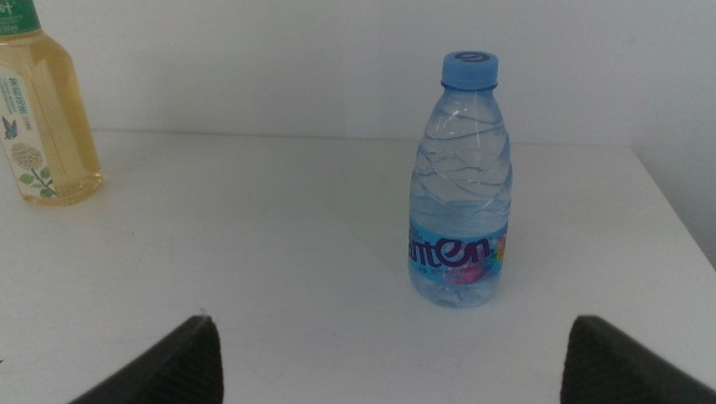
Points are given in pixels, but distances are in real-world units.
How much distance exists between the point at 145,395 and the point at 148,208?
44.7cm

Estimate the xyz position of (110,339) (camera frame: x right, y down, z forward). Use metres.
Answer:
(-0.156, 0.087, 0.354)

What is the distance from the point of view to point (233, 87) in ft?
2.040

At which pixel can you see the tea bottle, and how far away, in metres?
(26, 109), 0.458 metres

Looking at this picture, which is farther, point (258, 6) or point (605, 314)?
point (258, 6)

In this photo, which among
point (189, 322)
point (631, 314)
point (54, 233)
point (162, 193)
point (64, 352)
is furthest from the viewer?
point (162, 193)

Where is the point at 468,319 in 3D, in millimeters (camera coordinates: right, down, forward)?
(73, 78, 372)

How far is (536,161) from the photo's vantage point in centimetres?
59.2

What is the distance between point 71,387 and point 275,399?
118 millimetres

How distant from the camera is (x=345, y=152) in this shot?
0.611 m

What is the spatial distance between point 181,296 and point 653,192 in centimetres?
42.8

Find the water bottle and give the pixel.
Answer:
(462, 190)

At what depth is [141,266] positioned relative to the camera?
426 millimetres

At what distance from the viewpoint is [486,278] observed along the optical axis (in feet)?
1.214

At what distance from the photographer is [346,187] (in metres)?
0.539

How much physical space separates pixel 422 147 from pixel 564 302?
14.9 cm

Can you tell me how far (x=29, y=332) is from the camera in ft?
1.182

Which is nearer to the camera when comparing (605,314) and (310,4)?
(605,314)

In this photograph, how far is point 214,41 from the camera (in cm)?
59.8
